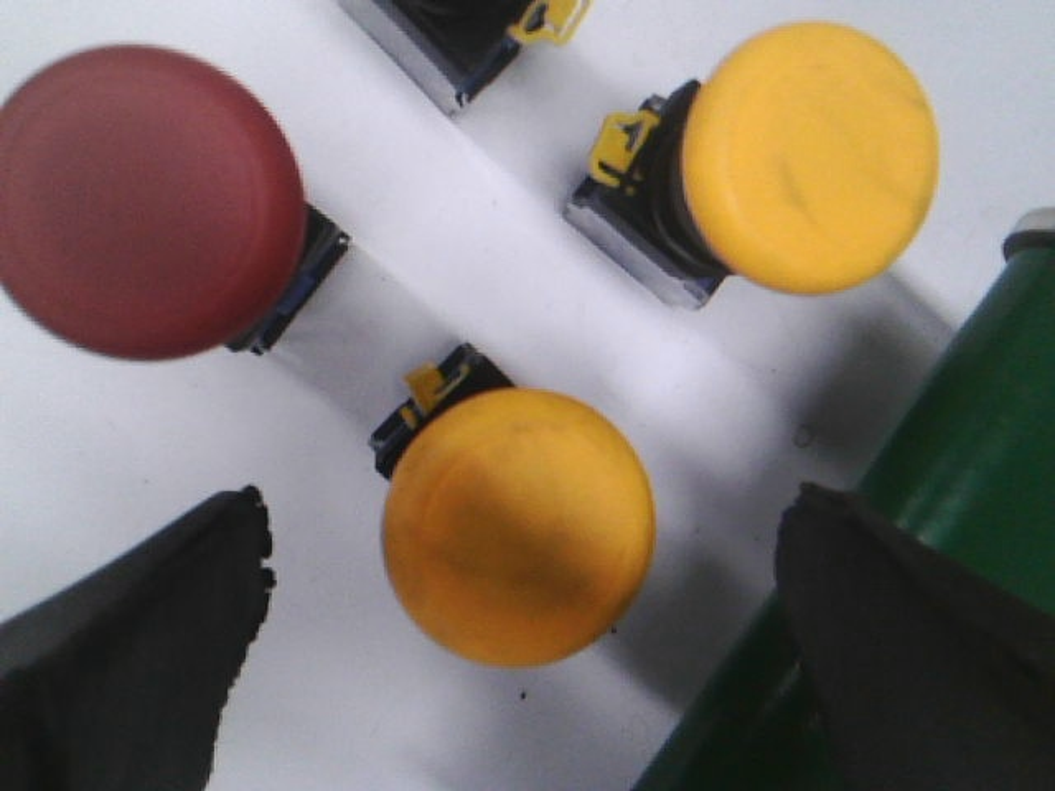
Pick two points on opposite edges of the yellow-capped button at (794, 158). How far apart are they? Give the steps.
Real size: about 3.7 cm
Edge pixels: (683, 158), (937, 158)
Size in the image = 937 - 683 = 254 px
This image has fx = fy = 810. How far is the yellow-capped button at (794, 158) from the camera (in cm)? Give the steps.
Depth = focal length * real size / size in the image = 810 * 3.7 / 254 = 11.8 cm
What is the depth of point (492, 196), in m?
0.183
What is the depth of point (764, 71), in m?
0.114
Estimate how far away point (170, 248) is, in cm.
10.0
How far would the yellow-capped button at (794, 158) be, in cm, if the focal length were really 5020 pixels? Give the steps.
Depth = focal length * real size / size in the image = 5020 * 3.7 / 254 = 73.1 cm
